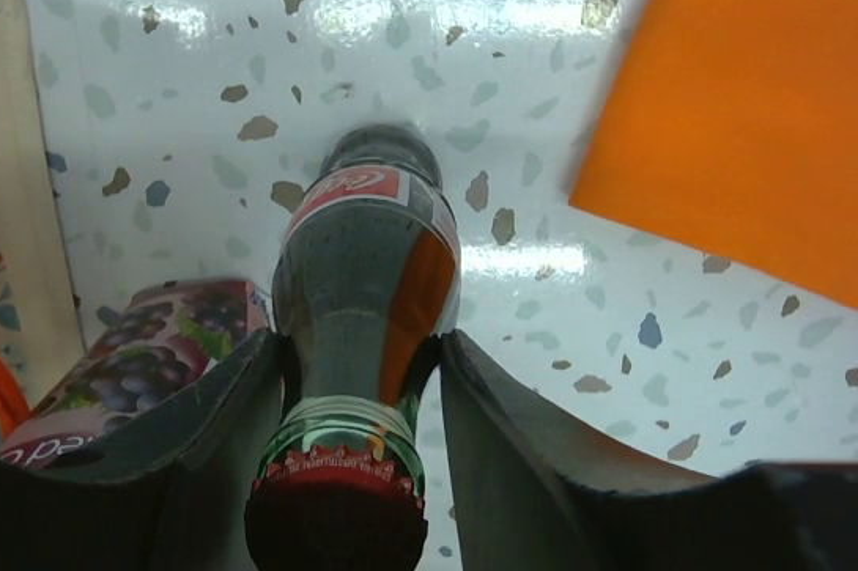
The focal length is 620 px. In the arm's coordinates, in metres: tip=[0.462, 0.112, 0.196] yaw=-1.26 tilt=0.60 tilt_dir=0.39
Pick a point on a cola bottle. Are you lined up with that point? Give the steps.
Cola bottle: pixel (366, 279)
Going straight down, the gripper lands at: (360, 340)
Offset right in the image ≈ 0.000 m
Offset up in the image ≈ 0.015 m
Image right, in the arm's axes = (cos(yaw), sin(yaw)) = (cos(-1.26), sin(-1.26)) = (0.306, -0.952)
Image up, in the arm's axes = (-sin(yaw), cos(yaw)) = (0.952, 0.306)
Move = offset right × image right + offset up × image up = 0.000 × (0.306, -0.952) + 0.015 × (0.952, 0.306) = (0.014, 0.005) m
Target = tip + move = (0.462, 0.112) + (0.014, 0.005) = (0.476, 0.117) m
Length of the move = √(0.014² + 0.005²) = 0.015 m
Lined up (within 0.02 m)? 0.015 < 0.02, so yes
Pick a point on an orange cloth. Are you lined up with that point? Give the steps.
Orange cloth: pixel (723, 153)
Going straight down, the gripper lands at: (360, 340)
Offset right in the image ≈ 0.155 m
Offset up in the image ≈ 0.030 m
Image right, in the arm's axes = (cos(yaw), sin(yaw)) = (cos(-1.26), sin(-1.26)) = (0.306, -0.952)
Image up, in the arm's axes = (-sin(yaw), cos(yaw)) = (0.952, 0.306)
Move = offset right × image right + offset up × image up = 0.155 × (0.306, -0.952) + 0.030 × (0.952, 0.306) = (0.076, -0.138) m
Target = tip + move = (0.462, 0.112) + (0.076, -0.138) = (0.538, -0.026) m
Length of the move = √(0.076² + (-0.138)²) = 0.158 m
Lined up (within 0.02 m)? 0.158 ≥ 0.02, so no
